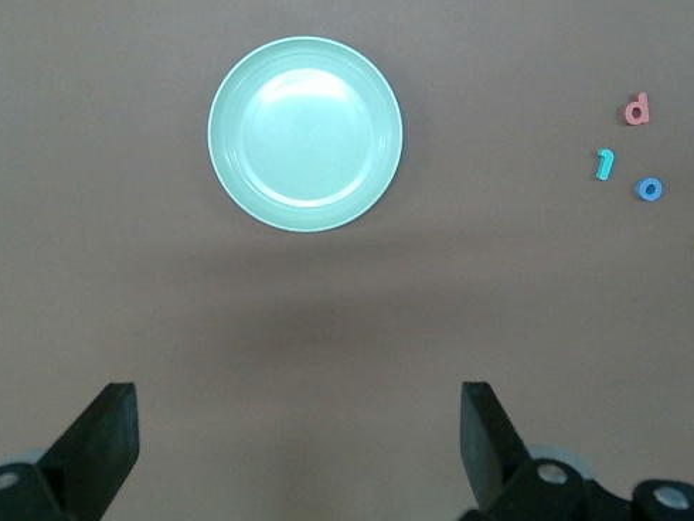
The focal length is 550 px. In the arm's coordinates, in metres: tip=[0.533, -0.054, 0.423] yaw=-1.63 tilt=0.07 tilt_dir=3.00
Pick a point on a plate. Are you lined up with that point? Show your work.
Plate: at (305, 118)
Going straight down, the gripper lands at: (328, 184)
Gap right in the picture ≈ -0.022 m
Gap up in the picture ≈ 0.070 m
Picture right, in the arm's axes = (cos(yaw), sin(yaw)) = (cos(-1.63), sin(-1.63)) = (-0.059, -0.998)
Picture up, in the arm's axes = (-sin(yaw), cos(yaw)) = (0.998, -0.059)
Move = gap right × picture right + gap up × picture up = -0.022 × (-0.059, -0.998) + 0.070 × (0.998, -0.059) = (0.071, 0.018) m
Goal = tip + move = (0.533, -0.054) + (0.071, 0.018) = (0.604, -0.036) m
Length of the move = √(0.071² + 0.018²) = 0.073 m
Lined up (within 0.02 m)? 0.073 ≥ 0.02, so no
